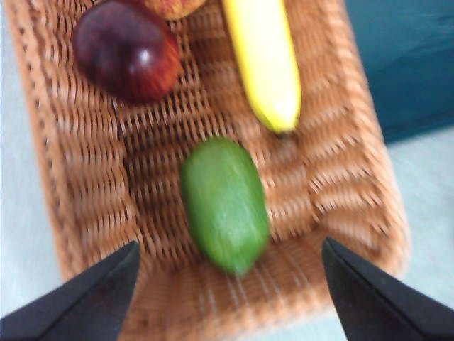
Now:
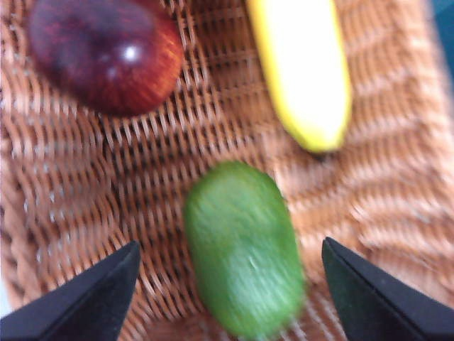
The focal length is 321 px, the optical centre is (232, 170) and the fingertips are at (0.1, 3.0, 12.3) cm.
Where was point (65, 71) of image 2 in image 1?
[100, 67]
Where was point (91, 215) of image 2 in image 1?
[108, 184]
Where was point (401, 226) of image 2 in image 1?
[342, 189]
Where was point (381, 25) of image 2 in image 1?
[321, 43]
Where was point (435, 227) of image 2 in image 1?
[363, 185]
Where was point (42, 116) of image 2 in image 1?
[77, 104]
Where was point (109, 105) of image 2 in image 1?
[129, 94]
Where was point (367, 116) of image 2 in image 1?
[314, 107]
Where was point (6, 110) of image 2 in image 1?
[54, 95]
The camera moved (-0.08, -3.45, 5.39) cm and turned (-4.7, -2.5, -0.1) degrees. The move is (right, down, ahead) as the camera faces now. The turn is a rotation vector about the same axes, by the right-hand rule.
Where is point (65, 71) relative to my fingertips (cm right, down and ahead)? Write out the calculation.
Same point in image 1: (100, 67)
Lens distortion: small
With the camera's turn undone = (100, 67) rotated by (4.7, 2.5, 0.1) degrees = (113, 39)
Disparity in x = 113 - 65 = 48 px
Pixels from centre = 113 - 232 = -119 px
Depth = (focal length * move right - pixels from centre * move ahead) / disparity = (321 * (-0.08) - (-119) * 5.39) / 48 = (-25.68 - (-641.41)) / 48 = 615.73 / 48 = 12.8 cm
Right of the camera = (x - centre x) * depth / focal length = (65 - 232) * 12.8 / 321 = -6.7 cm
Down from the camera = (y - centre y) * depth / focal length = (71 - 170) * 12.8 / 321 = -3.9 cm
From the fingertips = (right, down, depth) - fingertips = (-6.7, -3.9, 12.8) - (0.1, 3.0, 12.3) = (-6.8, -6.9, 0.5) cm
Between the fingers? no
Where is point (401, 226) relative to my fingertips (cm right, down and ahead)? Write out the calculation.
Same point in image 1: (342, 189)
Lens distortion: small
With the camera's turn undone = (342, 189) rotated by (4.7, 2.5, 0.1) degrees = (358, 163)
Disparity in y = 163 - 226 = -63 px
Pixels from centre = 163 - 170 = -7 px
Depth = (focal length * move down - pixels from centre * move ahead) / disparity = (321 * (-3.45) - (-7) * 5.39) / (-63) = (-1107.45 - (-37.73)) / (-63) = -1069.72 / (-63) = 17.0 cm
Right of the camera = (x - centre x) * depth / focal length = (401 - 232) * 17.0 / 321 = 9.0 cm
Down from the camera = (y - centre y) * depth / focal length = (226 - 170) * 17.0 / 321 = 3.0 cm
From the fingertips = (right, down, depth) - fingertips = (9.0, 3.0, 17.0) - (0.1, 3.0, 12.3) = (8.9, 0.0, 4.7) cm
Between the fingers? no
